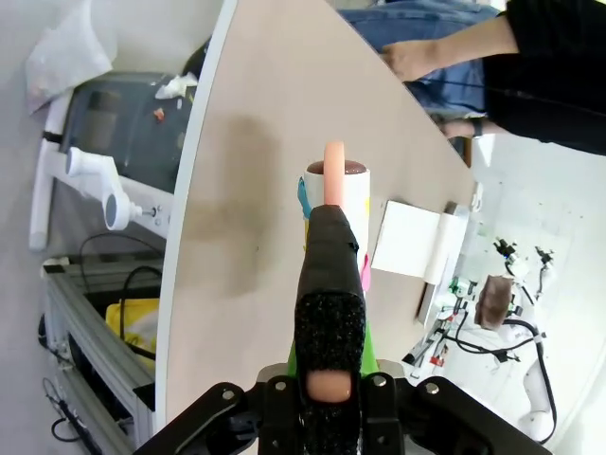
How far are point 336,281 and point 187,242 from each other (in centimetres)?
14.8

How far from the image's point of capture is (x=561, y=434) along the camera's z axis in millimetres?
2702

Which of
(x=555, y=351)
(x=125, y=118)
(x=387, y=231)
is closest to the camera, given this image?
(x=387, y=231)

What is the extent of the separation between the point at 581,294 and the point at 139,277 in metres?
3.986

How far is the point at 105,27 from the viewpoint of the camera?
0.570 metres

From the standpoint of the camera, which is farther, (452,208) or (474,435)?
(452,208)

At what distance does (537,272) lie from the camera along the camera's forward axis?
3.136 m

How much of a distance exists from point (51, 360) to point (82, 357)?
13.4 cm

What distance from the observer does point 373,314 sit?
57.5cm

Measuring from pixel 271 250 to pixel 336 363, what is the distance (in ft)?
0.672

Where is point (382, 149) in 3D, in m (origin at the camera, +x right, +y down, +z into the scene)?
(0.101, -0.107, 0.426)

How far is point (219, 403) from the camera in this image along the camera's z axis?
0.303 feet

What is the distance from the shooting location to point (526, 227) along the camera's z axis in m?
3.225

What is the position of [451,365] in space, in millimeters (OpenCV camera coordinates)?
(1759, 1582, 3637)

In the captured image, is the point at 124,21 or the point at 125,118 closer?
the point at 125,118

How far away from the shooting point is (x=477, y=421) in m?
0.077

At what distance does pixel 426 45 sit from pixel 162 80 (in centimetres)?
51.0

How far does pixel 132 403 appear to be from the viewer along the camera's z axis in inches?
17.38

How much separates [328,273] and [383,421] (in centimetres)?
4.7

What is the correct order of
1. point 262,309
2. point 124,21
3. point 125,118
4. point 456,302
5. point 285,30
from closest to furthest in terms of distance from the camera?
1. point 285,30
2. point 262,309
3. point 125,118
4. point 124,21
5. point 456,302

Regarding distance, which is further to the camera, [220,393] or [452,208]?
[452,208]

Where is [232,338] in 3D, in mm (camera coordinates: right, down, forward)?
(-61, 92, 284)

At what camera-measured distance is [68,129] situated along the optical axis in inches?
30.57
